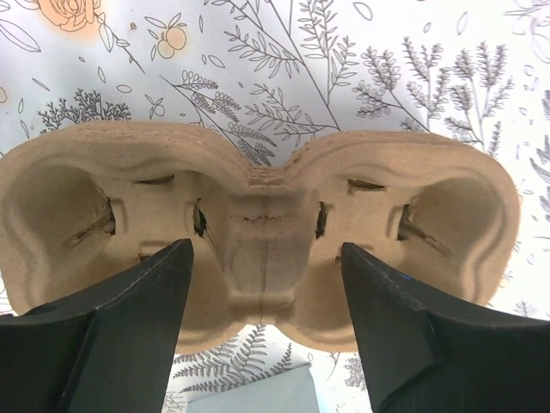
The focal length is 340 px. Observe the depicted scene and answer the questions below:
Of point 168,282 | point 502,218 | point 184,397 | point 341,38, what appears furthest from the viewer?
point 184,397

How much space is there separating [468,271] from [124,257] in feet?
0.563

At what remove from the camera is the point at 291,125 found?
0.185 metres

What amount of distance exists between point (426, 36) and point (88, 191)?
0.599ft

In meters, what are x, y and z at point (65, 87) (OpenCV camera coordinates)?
(-0.105, -0.063, 0.172)

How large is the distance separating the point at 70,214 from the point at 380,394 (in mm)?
139

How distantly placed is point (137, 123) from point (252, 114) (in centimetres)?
6.7

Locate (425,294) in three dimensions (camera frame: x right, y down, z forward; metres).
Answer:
(0.041, 0.022, 0.088)

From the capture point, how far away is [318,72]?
6.87 inches

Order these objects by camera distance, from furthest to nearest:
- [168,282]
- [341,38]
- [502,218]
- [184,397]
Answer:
[184,397]
[341,38]
[502,218]
[168,282]

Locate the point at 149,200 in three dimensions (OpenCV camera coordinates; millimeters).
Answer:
(-60, -5, 170)

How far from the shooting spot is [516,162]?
0.200m

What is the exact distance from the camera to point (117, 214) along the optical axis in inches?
6.68

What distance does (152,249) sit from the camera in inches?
7.09

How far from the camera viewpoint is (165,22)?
162 millimetres

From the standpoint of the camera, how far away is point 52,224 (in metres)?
0.139

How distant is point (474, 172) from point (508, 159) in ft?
0.314

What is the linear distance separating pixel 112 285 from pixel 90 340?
2.9 centimetres

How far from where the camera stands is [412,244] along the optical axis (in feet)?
0.591

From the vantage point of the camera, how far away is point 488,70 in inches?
6.99

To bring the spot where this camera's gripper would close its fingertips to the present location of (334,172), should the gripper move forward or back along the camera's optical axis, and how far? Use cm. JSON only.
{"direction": "back", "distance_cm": 2.1}

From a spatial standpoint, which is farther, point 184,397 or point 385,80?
point 184,397

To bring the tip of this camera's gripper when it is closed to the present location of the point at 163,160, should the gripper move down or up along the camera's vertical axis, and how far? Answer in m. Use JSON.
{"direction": "up", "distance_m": 0.036}

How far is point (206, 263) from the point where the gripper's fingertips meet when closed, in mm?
44

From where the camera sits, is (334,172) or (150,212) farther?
(150,212)

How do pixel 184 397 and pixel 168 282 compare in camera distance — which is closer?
pixel 168 282

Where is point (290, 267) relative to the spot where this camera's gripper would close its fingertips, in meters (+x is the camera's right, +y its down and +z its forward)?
(0.011, 0.007, -0.004)
